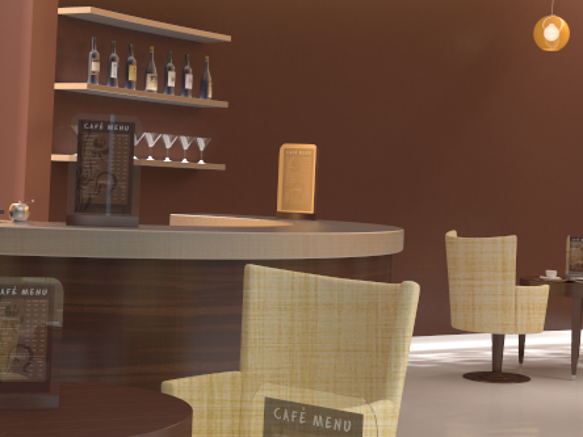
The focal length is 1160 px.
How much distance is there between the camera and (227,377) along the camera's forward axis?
376 cm

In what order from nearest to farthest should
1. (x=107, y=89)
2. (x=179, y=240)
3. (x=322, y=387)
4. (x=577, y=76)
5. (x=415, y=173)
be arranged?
1. (x=322, y=387)
2. (x=179, y=240)
3. (x=107, y=89)
4. (x=415, y=173)
5. (x=577, y=76)

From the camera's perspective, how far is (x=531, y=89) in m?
9.97

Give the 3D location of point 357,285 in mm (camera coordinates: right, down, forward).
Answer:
(213, 213, 3728)

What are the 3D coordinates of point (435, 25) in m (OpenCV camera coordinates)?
(1.18, -1.59, 9.46)

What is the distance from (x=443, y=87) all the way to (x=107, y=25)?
10.5ft

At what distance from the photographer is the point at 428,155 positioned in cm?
948

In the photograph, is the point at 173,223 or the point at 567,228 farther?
the point at 567,228

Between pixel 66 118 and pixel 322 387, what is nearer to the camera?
pixel 322 387

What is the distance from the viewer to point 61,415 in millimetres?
3021

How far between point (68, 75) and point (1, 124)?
121cm

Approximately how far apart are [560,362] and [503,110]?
89.4 inches

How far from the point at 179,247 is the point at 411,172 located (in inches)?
211

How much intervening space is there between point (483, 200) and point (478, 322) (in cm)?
219

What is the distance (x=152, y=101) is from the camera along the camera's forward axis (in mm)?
7755

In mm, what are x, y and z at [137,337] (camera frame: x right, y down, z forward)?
(-543, 424, 4273)

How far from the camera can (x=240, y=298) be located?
14.5 feet

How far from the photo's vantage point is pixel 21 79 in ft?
26.7

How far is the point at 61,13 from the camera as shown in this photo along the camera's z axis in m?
7.06

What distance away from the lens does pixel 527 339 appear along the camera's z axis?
33.4ft

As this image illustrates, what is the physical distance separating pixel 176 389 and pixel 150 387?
753 mm

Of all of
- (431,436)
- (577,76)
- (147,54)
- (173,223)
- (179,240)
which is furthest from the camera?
(577,76)

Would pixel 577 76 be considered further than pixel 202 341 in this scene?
Yes
